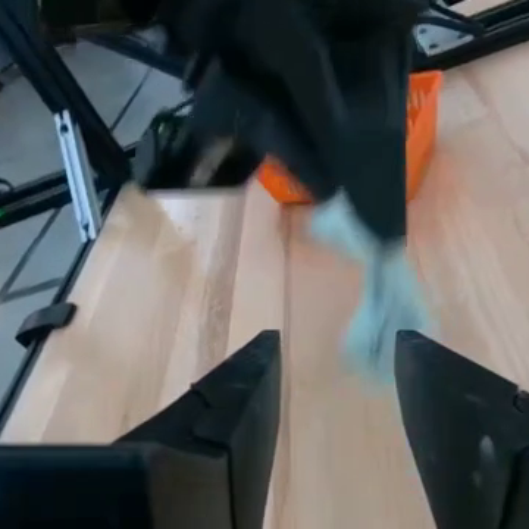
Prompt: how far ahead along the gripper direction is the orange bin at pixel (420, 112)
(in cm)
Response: 27.4

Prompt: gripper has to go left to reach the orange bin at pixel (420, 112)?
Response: No

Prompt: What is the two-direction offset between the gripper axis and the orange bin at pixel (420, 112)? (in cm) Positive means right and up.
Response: 8.6, 3.9

